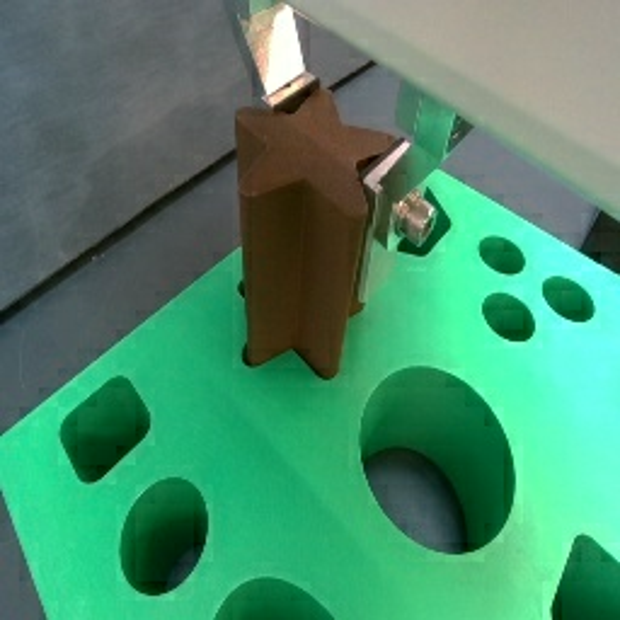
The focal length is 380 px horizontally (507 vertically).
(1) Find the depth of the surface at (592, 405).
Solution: Approx. 0.14 m.
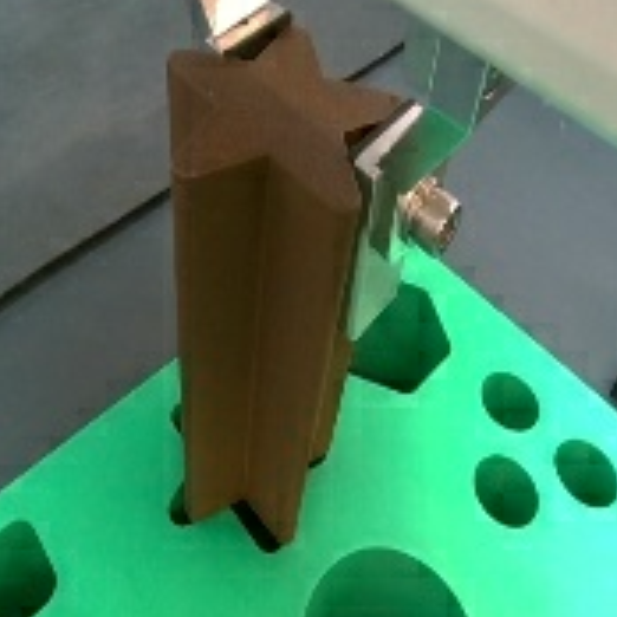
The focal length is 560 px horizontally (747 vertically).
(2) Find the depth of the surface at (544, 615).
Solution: Approx. 0.17 m.
